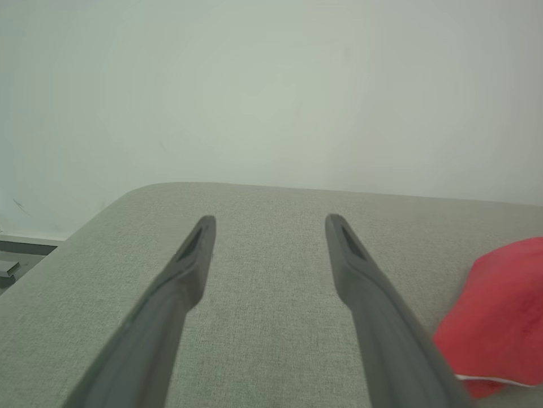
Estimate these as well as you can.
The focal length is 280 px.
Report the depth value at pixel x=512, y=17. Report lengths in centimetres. That's 53.2 centimetres.
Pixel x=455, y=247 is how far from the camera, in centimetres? I'd say 34.4 centimetres.
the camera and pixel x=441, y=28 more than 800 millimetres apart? No.
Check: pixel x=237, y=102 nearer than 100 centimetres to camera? Yes.
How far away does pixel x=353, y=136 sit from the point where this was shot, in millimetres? That's 634 millimetres.
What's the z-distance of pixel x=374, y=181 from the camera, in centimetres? 67.5 centimetres or so.
